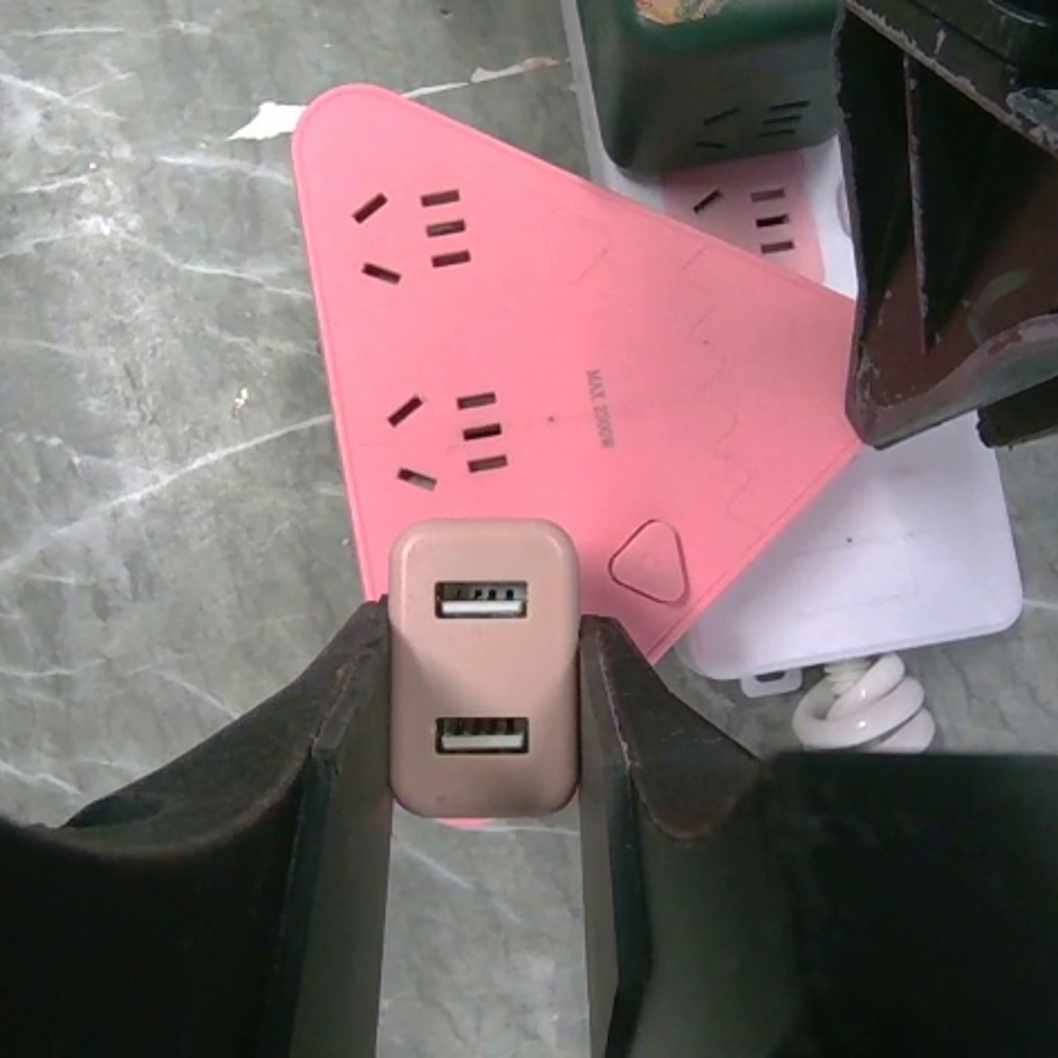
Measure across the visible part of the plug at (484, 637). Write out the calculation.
True size ≈ 3.9 cm
Opposite edges: (484, 521), (484, 814)
Size in pixels = 814 - 521 = 293 px
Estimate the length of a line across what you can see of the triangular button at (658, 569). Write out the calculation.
True size ≈ 1.6 cm
Opposite edges: (628, 539), (685, 596)
Size in pixels = sqrt((685 - 628)^2 + (596 - 539)^2) = 81 px
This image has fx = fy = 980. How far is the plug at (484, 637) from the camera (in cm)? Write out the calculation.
Distance = focal length * true size / size in pixels = 980 * 3.9 / 293 = 13.0 cm
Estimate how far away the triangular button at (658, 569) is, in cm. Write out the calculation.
Distance = focal length * true size / size in pixels = 980 * 1.6 / 81 = 19.4 cm
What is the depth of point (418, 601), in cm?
13.1
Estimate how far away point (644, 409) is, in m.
0.193
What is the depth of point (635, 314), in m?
0.194
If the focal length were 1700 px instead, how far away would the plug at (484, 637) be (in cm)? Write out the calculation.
Distance = focal length * true size / size in pixels = 1700 * 3.9 / 293 = 22.6 cm
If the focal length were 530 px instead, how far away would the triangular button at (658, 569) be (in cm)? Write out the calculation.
Distance = focal length * true size / size in pixels = 530 * 1.6 / 81 = 10.5 cm
